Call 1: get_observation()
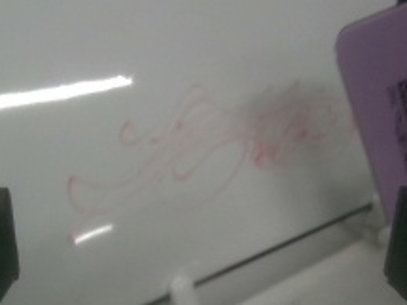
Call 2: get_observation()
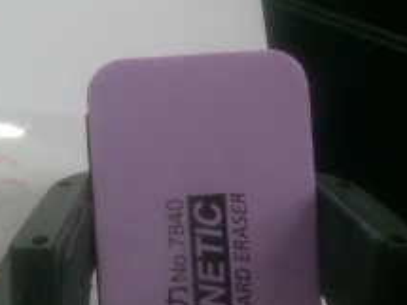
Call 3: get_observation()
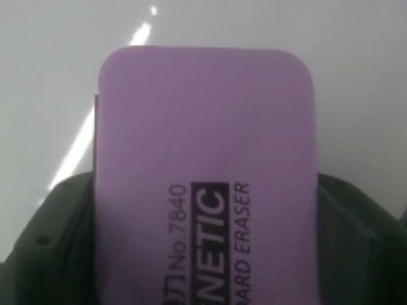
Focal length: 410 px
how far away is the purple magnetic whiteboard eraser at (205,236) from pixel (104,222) 2.0 centimetres
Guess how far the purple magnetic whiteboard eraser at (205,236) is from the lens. 8.0 centimetres
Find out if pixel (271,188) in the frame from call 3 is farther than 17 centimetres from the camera no
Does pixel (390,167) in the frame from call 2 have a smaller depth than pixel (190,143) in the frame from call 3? no
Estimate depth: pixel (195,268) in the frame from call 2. 8.0 centimetres
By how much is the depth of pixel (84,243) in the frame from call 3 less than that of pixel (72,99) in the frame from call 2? 10.7 centimetres
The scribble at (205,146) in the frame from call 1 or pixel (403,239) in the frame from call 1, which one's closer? pixel (403,239) in the frame from call 1
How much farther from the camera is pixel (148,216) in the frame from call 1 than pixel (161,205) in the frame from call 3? 11.3 centimetres
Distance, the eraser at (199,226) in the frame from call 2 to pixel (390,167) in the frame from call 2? 104.8 centimetres
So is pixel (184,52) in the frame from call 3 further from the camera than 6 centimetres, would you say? yes
